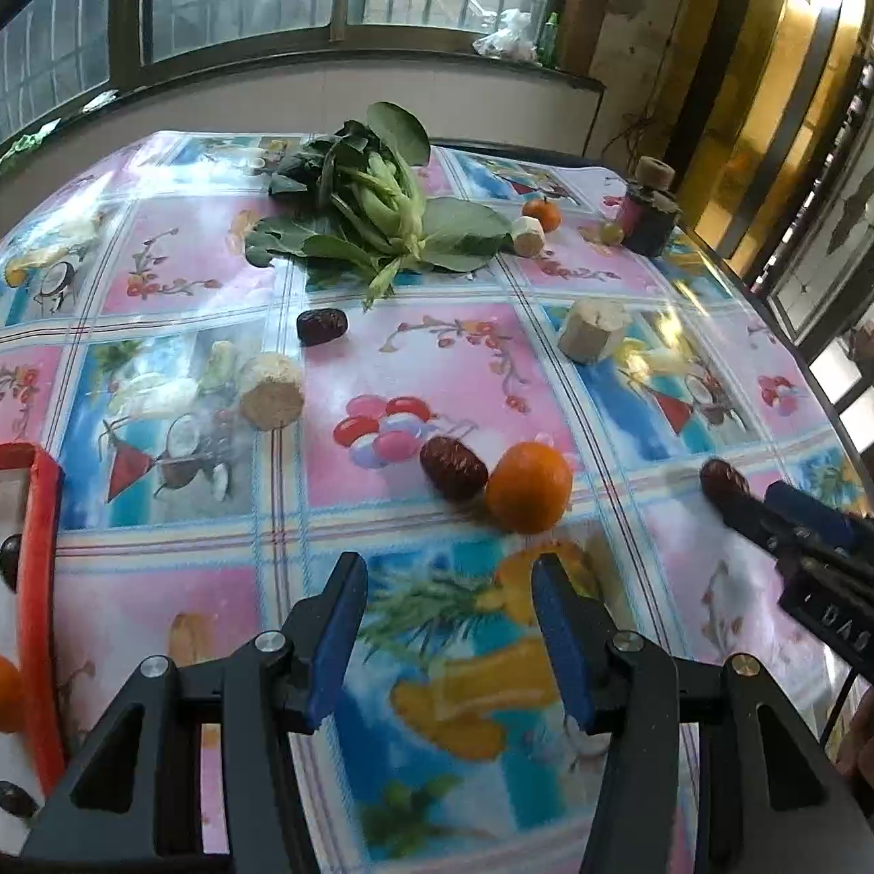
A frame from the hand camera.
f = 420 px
need width of the red date @ (452, 468)
A: 75 mm
B: 47 mm
C: 29 mm
D: 120 mm
C: 29 mm
So how far away from us is the orange tangerine @ (528, 487) in this picture?
A: 140 mm
B: 74 mm
A: 140 mm
Between the small green fruit @ (611, 232) and the darker date @ (321, 325), which is nearer the lens?
A: the small green fruit
B: the darker date
B: the darker date
Any idea how far the darker date @ (321, 325) is from the small green fruit @ (611, 232)?
A: 264 mm
B: 1177 mm
C: 558 mm
D: 2484 mm
A: 264 mm
Estimate the camera's range to the patterned tablecloth @ (199, 269).
A: 216 mm
B: 114 mm
A: 216 mm
Which is further into the scene, the red date @ (452, 468) or the dark jar @ (648, 213)?
A: the red date
B: the dark jar
B: the dark jar
